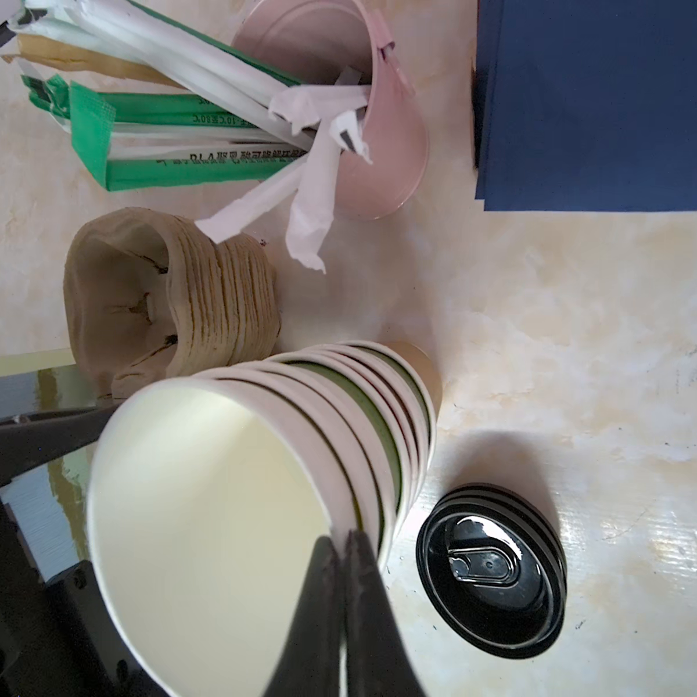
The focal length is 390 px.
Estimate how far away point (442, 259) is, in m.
0.291
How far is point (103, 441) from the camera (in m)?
0.123
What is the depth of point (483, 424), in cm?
28.7
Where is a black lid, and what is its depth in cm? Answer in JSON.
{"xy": [491, 562], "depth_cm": 26.0}
